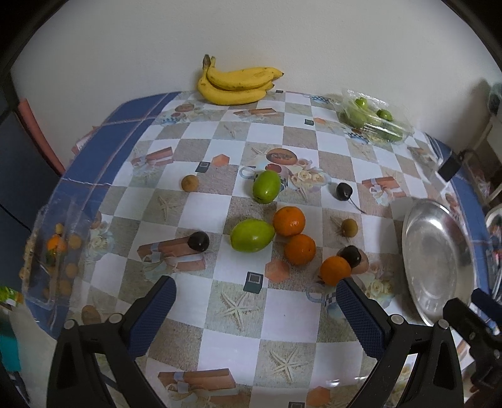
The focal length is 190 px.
**Question:** narrower than 0.09 m, the green mango at x=251, y=234? True or false?
**Answer:** True

